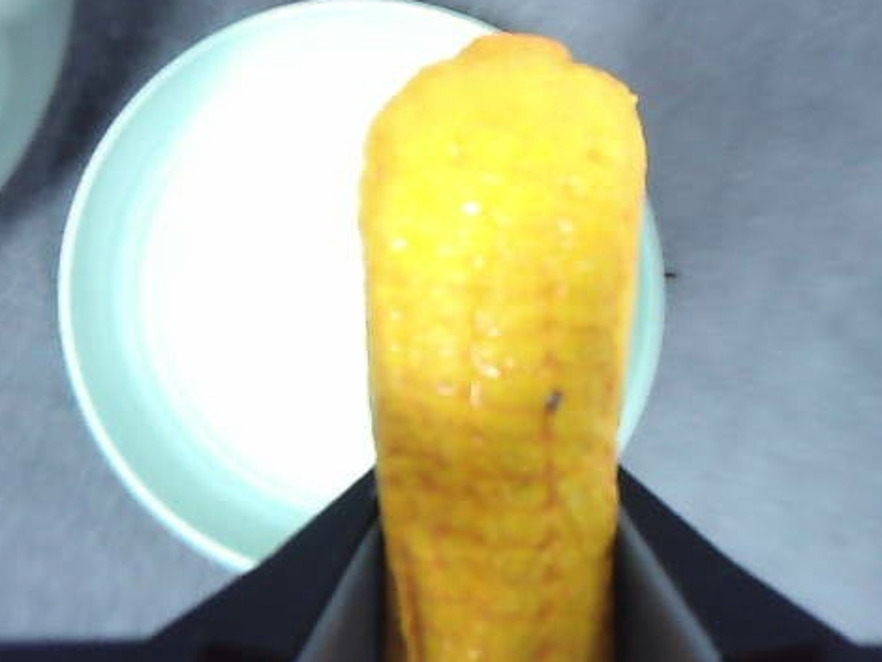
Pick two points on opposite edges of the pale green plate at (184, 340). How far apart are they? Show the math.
True span ~ 17.9 cm
Opposite edges: (169, 525), (312, 2)
Span in the image = sqrt((312 - 169)**2 + (525 - 2)**2) = 542 px
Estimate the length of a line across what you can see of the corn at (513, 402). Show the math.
True span ~ 2.9 cm
Opposite edges: (372, 402), (620, 402)
Span in the image = 620 - 372 = 248 px
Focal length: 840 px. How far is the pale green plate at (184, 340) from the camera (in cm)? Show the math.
Distance = focal length * true span / span in the image = 840 * 17.9 / 542 = 27.7 cm
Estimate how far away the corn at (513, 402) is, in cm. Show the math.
Distance = focal length * true span / span in the image = 840 * 2.9 / 248 = 9.8 cm
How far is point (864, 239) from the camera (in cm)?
33.7
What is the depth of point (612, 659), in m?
0.109
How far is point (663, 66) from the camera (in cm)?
32.8
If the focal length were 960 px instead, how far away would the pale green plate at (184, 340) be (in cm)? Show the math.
Distance = focal length * true span / span in the image = 960 * 17.9 / 542 = 31.7 cm
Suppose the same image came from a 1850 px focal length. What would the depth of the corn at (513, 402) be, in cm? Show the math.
Distance = focal length * true span / span in the image = 1850 * 2.9 / 248 = 21.6 cm
